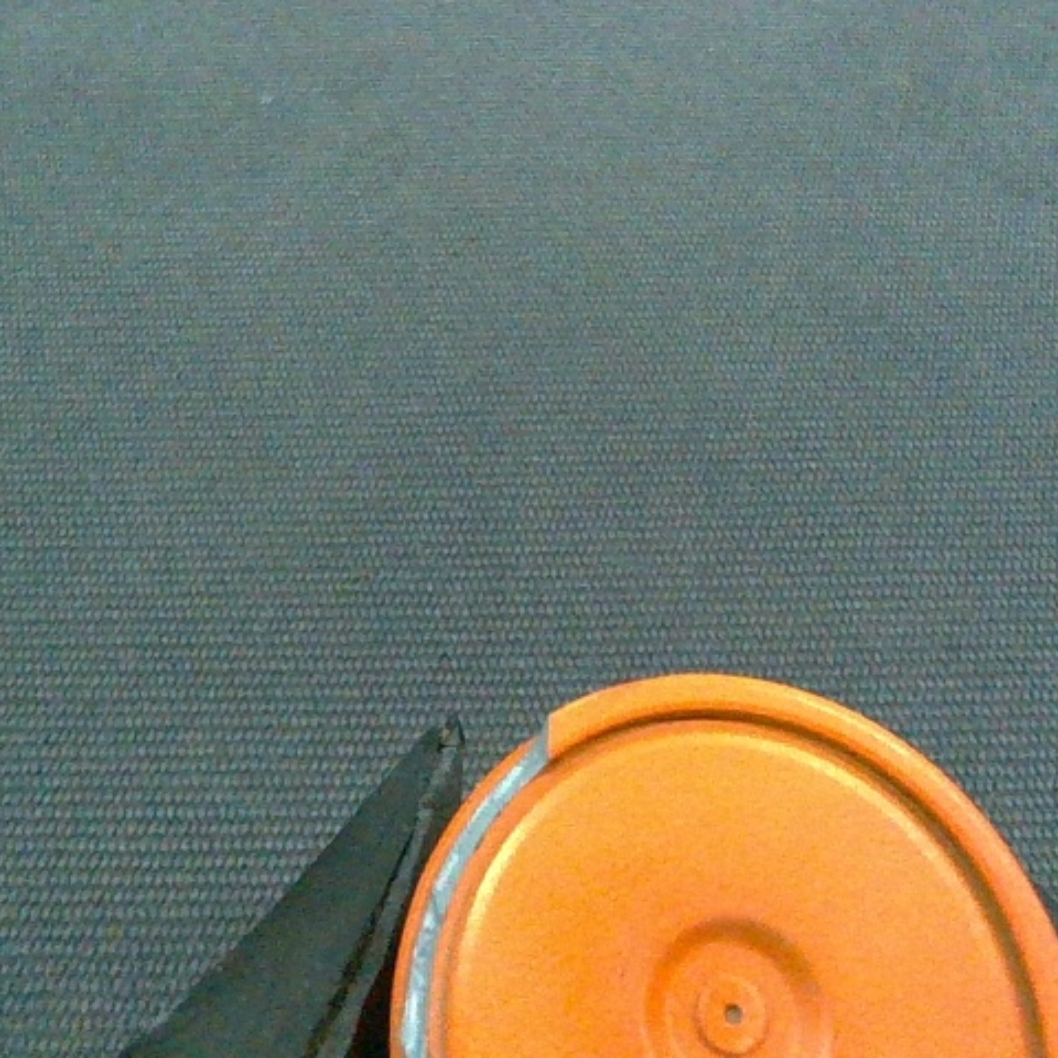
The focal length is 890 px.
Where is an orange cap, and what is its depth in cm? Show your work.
Location: (717, 865)
Opposite edges: (428, 866), (1019, 866)
Apparent span = 1019 - 428 = 591 px
Real span: about 4.4 cm
Depth = focal length * real span / apparent span = 890 * 4.4 / 591 = 6.6 cm
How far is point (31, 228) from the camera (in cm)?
21.0
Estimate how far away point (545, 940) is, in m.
0.06
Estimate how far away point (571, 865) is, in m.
0.07
